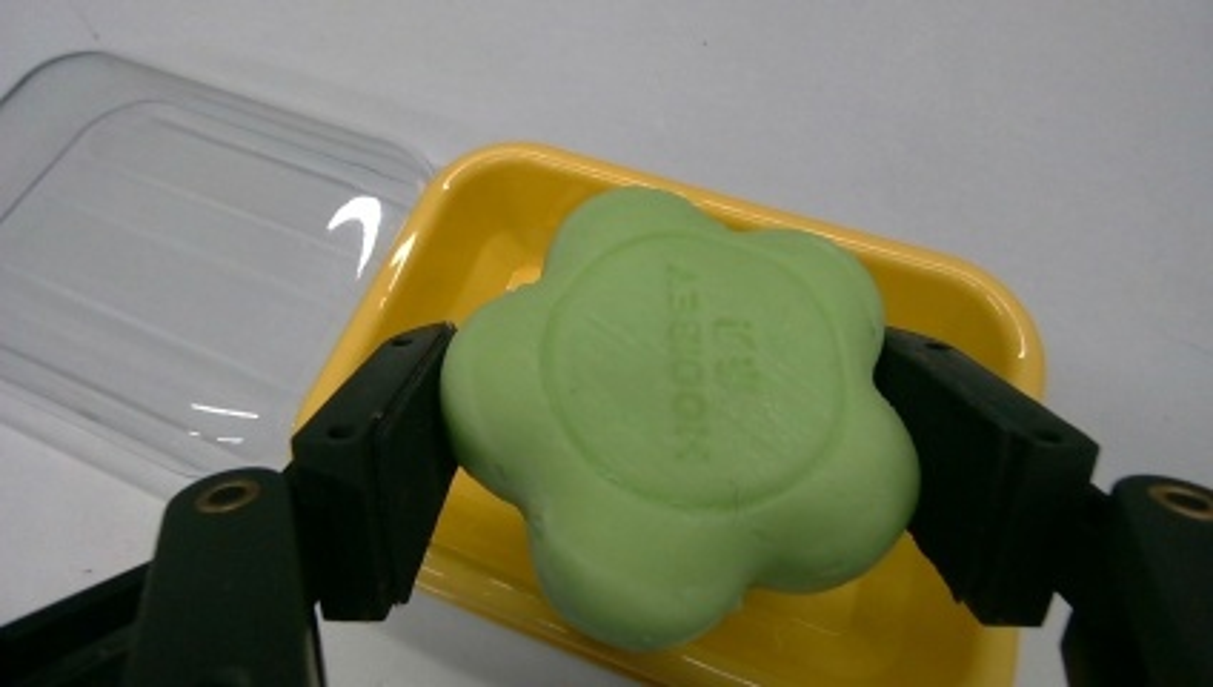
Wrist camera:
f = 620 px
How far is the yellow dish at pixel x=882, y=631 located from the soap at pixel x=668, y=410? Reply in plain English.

About 3.3 inches.

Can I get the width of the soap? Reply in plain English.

Maybe 2.3 inches.

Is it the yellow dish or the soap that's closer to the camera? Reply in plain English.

That would be the soap.

